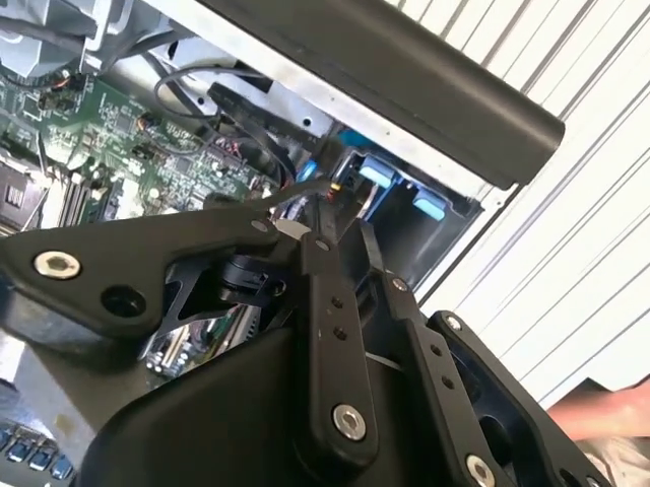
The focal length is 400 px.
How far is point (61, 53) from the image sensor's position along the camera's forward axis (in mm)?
258

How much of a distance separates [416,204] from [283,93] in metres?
0.11

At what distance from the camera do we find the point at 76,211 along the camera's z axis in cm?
36.2

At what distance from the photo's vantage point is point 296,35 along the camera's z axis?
0.16 metres

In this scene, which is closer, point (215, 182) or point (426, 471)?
point (426, 471)

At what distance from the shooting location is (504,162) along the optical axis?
0.579 ft

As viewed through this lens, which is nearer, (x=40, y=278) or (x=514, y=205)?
(x=40, y=278)

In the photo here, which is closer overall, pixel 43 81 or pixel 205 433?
pixel 205 433

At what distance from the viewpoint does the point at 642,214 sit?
0.34 meters

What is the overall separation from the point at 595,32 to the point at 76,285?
1.185 feet

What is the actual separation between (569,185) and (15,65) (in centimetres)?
41.8

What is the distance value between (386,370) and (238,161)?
0.28 metres

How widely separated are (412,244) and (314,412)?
20.8cm

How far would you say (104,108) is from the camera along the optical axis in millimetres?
338

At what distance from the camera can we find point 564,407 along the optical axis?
594 mm

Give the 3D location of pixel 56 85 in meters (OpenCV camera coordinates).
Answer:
(-0.222, -0.130, 0.330)

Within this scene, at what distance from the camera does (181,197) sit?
1.195ft

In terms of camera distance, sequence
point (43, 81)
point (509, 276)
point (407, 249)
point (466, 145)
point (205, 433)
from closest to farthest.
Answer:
1. point (205, 433)
2. point (466, 145)
3. point (407, 249)
4. point (43, 81)
5. point (509, 276)

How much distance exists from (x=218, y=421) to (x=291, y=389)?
0.02 metres

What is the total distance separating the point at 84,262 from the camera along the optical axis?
7.1cm

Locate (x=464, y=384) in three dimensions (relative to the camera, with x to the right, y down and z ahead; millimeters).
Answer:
(37, 38, 106)

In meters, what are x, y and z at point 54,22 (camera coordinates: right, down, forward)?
(-0.161, -0.131, 0.238)

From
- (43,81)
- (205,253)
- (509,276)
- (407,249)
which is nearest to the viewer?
(205,253)
